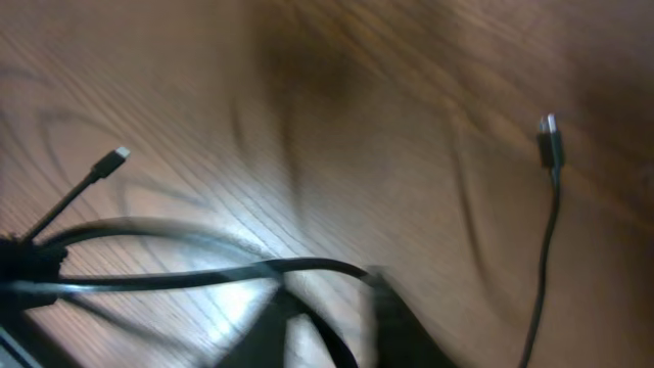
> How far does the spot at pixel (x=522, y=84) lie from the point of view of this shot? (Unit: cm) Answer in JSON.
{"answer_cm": 26.4}
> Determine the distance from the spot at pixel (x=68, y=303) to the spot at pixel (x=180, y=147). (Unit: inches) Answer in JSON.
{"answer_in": 7.5}
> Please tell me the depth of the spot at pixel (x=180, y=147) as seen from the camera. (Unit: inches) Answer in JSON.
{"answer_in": 12.2}
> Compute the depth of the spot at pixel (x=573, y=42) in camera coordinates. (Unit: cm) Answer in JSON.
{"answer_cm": 25.9}
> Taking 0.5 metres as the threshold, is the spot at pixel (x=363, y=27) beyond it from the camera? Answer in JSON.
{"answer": false}
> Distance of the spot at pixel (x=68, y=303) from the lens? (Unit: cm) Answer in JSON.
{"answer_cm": 32.2}
